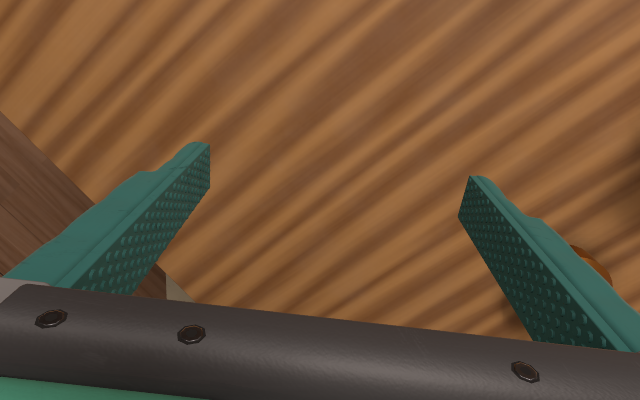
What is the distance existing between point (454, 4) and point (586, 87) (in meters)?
0.17

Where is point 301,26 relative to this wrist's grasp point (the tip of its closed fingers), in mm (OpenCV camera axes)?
(-29, -178, 235)

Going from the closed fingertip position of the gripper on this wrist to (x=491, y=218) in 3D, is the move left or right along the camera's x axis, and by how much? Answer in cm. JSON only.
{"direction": "right", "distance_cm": 6.3}

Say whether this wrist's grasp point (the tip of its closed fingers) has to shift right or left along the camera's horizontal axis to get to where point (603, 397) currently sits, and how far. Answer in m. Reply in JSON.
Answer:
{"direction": "right", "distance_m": 0.039}

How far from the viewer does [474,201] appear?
0.629 feet

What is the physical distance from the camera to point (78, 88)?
1.597 feet

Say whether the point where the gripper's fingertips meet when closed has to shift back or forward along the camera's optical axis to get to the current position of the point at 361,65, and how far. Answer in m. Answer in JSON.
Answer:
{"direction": "forward", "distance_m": 0.246}

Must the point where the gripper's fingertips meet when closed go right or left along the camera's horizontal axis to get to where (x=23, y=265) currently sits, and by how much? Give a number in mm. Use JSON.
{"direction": "left", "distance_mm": 80}

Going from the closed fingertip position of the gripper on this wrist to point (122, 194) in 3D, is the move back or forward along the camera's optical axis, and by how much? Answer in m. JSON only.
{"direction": "back", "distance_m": 0.068}

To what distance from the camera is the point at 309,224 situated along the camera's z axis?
0.53m

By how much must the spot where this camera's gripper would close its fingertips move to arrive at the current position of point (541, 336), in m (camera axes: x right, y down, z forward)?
(0.060, 0.052, -0.080)

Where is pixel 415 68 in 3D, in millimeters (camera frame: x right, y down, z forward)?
(105, -145, 451)

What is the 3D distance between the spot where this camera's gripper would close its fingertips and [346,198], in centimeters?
30.7

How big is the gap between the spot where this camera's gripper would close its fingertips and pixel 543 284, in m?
0.11

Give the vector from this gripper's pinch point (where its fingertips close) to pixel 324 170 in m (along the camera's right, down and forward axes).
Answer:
(-0.003, -0.027, 0.295)

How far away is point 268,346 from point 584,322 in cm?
8.8

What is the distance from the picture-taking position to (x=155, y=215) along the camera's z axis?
0.14 meters

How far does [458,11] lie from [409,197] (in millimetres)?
212

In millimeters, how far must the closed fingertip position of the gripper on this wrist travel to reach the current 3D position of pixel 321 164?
294

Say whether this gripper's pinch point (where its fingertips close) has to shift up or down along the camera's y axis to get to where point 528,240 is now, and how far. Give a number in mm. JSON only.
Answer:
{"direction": "down", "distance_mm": 24}
